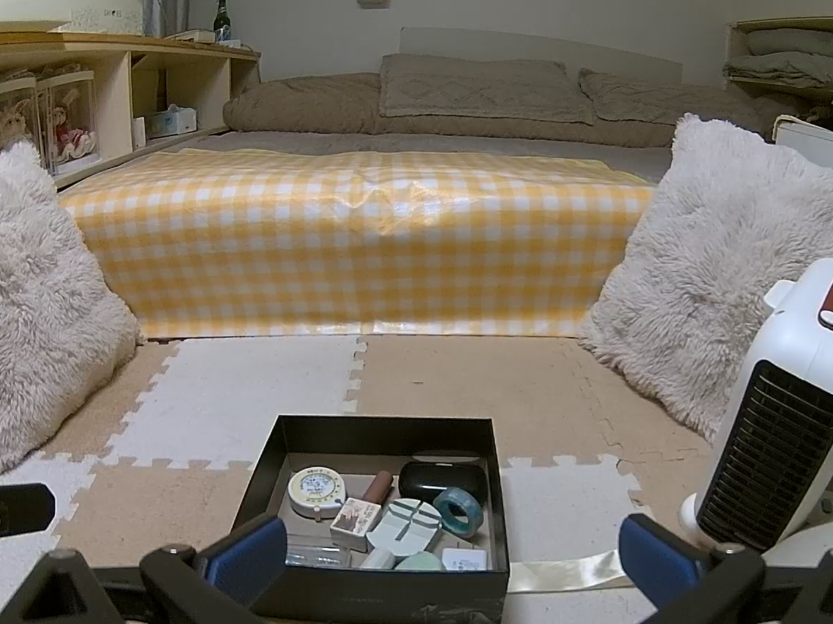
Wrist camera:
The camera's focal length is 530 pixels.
At what distance from the camera does the black case appear? Round it.
Answer: Its depth is about 18 inches.
Tell me the distance between the camera and the yellow checked cover. Round it.
Answer: Around 26 inches.
Range to the round tape measure? Round it.
Answer: About 18 inches from the camera.
For this photo, is the black open box near x=384, y=598 or the small card box near x=353, y=522 closer to the camera?
Answer: The black open box is nearer the lens.
How far into the scene is the brown tube, counting from the camera? Round it.
Answer: Roughly 18 inches.
Would the teal tape roll go between two walls 0.69 inches apart? (Y/N)
Answer: N
How much distance separates the camera from the white fan heater? Round it.
Answer: It's 12 inches away.
